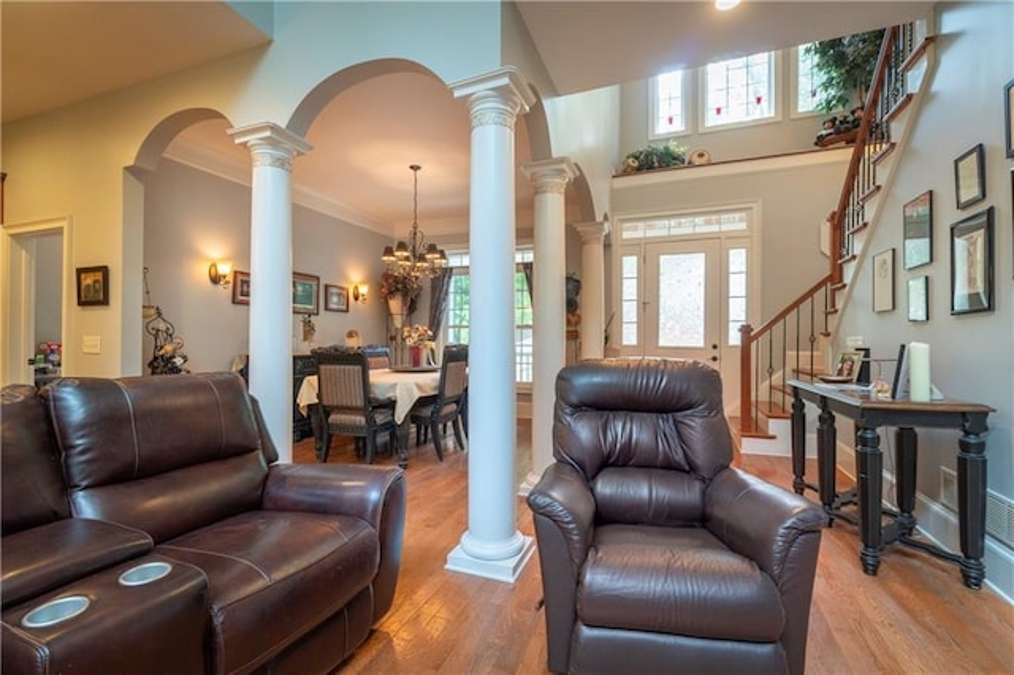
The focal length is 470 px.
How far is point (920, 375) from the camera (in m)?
2.31
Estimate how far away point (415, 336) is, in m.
5.39
